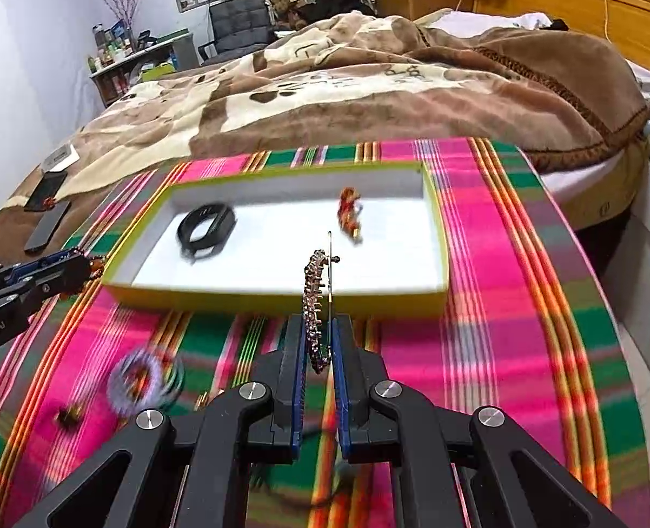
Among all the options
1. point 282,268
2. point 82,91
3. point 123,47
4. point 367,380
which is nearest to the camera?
point 367,380

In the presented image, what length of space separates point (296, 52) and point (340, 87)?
555mm

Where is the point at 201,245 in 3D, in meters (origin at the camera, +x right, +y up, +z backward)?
(-0.112, 0.016, -0.290)

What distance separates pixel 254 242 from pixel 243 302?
0.085m

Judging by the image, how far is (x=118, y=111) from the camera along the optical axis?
99.3 centimetres

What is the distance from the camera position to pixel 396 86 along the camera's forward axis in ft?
2.336

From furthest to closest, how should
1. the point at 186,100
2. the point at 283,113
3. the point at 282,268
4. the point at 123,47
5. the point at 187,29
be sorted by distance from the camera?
the point at 187,29 > the point at 123,47 > the point at 186,100 > the point at 283,113 > the point at 282,268

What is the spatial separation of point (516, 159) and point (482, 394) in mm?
290

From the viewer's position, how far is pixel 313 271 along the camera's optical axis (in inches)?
5.78

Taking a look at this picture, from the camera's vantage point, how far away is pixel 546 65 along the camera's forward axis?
0.569 metres

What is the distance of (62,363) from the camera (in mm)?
224

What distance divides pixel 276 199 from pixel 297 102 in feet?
1.538

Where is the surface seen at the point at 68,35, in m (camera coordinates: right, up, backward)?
(-1.797, 1.563, -1.369)

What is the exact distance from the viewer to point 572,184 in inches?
18.64

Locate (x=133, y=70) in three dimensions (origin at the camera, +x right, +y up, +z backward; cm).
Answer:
(-143.8, 143.3, -188.3)

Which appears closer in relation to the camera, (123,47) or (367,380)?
(367,380)

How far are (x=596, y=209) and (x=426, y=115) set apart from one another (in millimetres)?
445

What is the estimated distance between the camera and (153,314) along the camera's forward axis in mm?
255

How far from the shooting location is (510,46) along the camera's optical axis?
653 millimetres

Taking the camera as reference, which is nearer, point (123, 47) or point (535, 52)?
point (535, 52)

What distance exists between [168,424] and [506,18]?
169.7 cm

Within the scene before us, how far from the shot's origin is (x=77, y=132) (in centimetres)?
86.2

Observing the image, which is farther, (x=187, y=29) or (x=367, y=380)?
(x=187, y=29)
